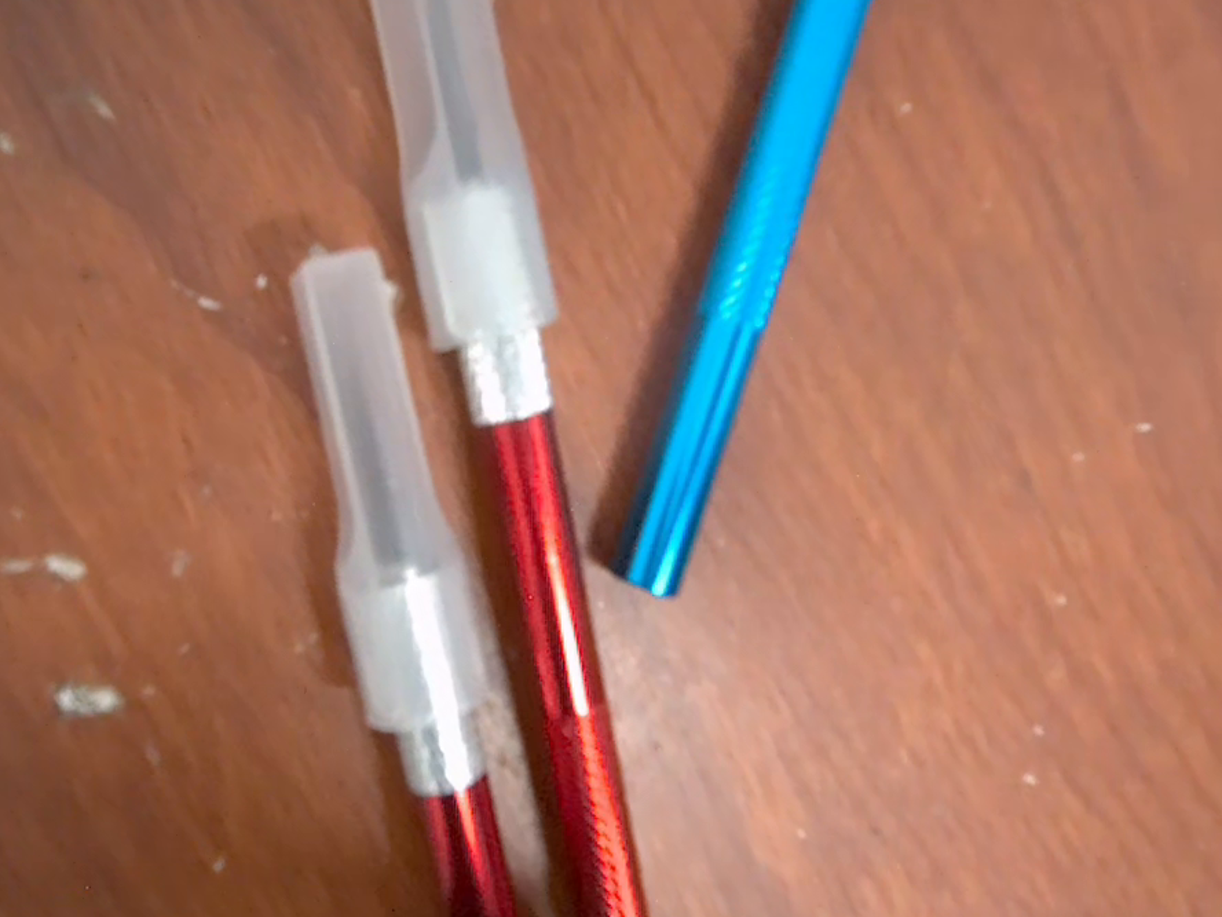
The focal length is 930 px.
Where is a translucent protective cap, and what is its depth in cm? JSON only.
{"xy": [485, 280], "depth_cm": 9.0}
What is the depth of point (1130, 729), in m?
0.125
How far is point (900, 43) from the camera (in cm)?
10.8
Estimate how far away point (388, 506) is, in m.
0.092
